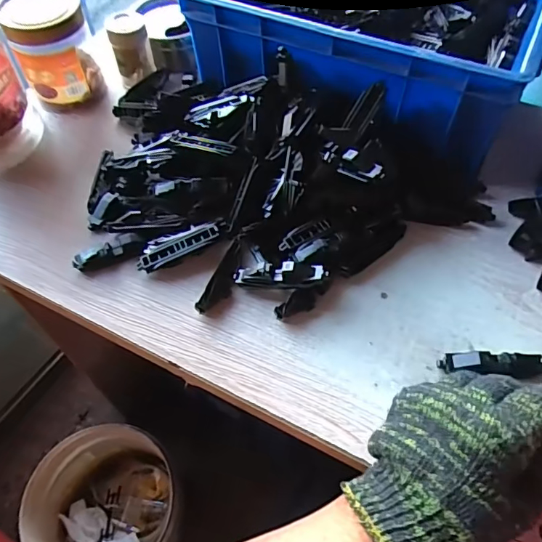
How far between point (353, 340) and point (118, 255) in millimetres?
229

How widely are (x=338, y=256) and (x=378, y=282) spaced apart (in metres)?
0.045

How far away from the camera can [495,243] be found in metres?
0.445

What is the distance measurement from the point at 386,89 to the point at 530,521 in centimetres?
34.9

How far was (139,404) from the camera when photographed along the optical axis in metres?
0.959

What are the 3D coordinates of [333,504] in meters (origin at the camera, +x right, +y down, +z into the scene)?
(0.042, 0.157, 0.313)

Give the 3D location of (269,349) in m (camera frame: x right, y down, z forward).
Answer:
(-0.002, 0.065, 0.391)

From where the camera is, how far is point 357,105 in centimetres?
42.1

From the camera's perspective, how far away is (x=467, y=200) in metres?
0.452

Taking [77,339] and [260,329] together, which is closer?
[260,329]

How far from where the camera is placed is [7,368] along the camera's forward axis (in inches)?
51.16

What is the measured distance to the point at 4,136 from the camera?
0.502 meters

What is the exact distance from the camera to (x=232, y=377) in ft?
1.242

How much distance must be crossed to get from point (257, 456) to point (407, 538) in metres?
0.677

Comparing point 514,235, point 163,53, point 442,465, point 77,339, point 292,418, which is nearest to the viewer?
point 442,465

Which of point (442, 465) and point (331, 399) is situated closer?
point (442, 465)

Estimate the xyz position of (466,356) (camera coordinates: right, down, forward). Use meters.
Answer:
(0.154, 0.067, 0.370)

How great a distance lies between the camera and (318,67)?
0.449 meters

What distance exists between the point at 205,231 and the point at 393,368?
205 millimetres

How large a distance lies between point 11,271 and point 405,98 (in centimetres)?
40.2

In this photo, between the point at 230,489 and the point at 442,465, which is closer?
the point at 442,465

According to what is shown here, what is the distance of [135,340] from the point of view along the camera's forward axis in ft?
1.301

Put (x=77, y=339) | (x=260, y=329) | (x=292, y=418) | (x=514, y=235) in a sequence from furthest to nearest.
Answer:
(x=77, y=339)
(x=514, y=235)
(x=260, y=329)
(x=292, y=418)
